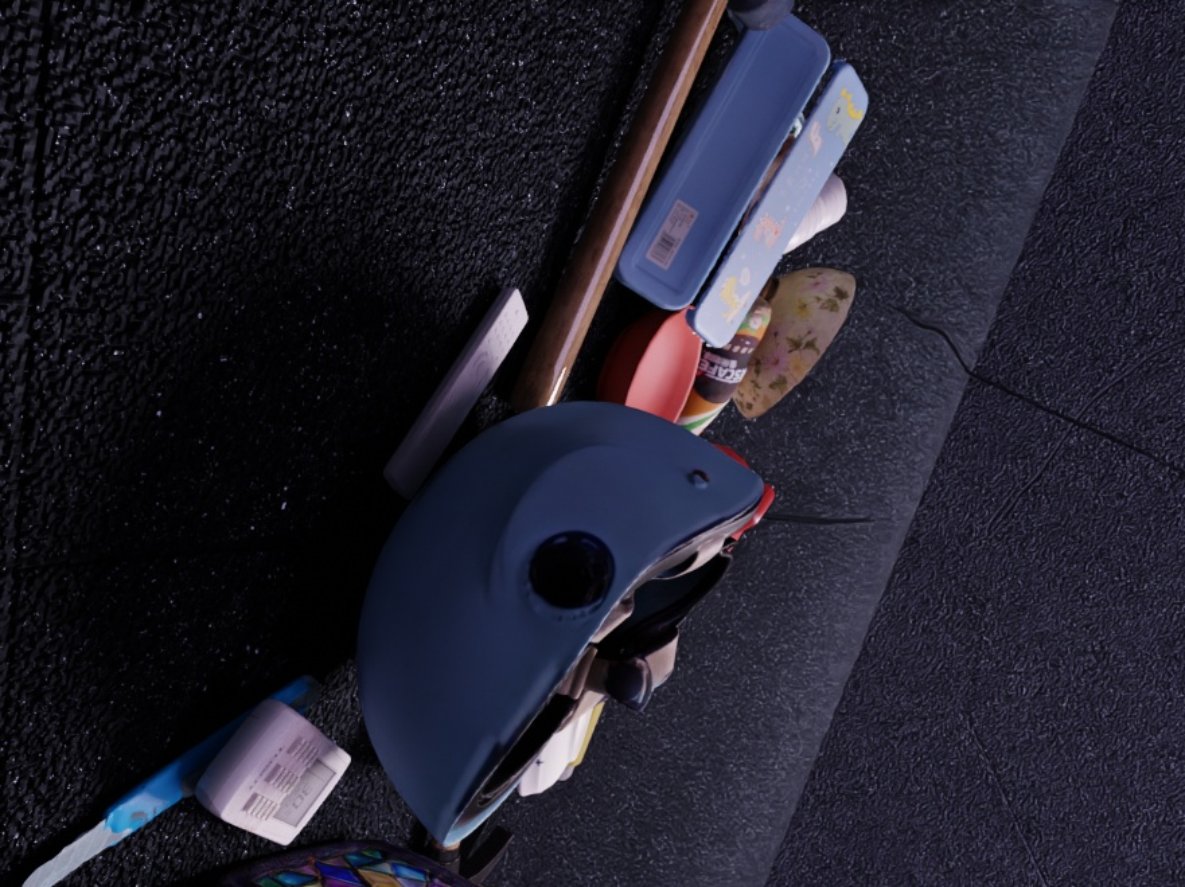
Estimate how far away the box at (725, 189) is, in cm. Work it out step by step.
Edges: (820, 35), (660, 309)
True span: about 21.3 cm
Span in the image = sqrt((820 - 660)^2 + (309 - 35)^2) = 317 px
Focal length: about 1230 px
Depth = focal length * true span / span in the image = 1230 * 21.3 / 317 = 82.6 cm
